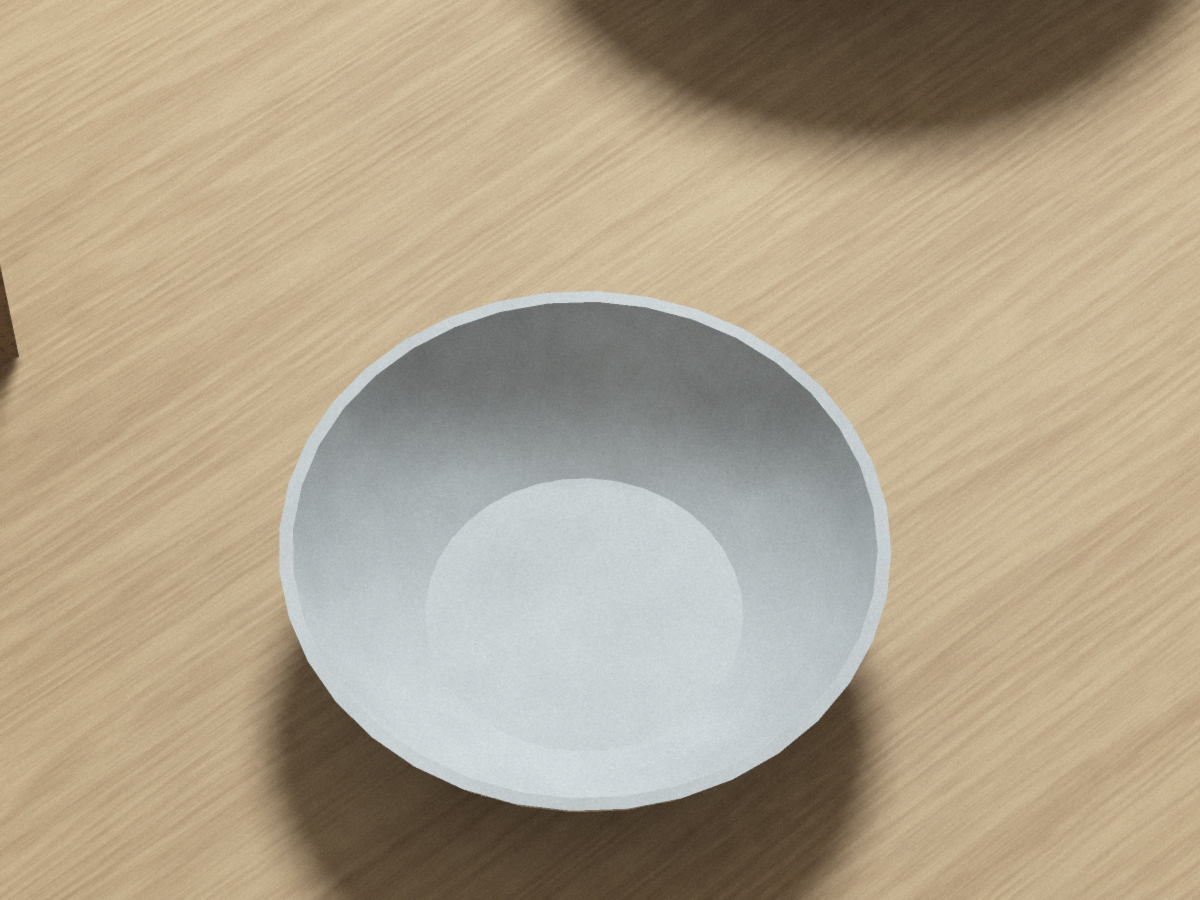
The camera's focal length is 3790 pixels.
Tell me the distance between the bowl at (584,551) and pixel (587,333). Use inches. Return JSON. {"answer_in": 2.0}
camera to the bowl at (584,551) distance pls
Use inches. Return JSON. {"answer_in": 34.2}
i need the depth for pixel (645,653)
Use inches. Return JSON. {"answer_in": 33.7}
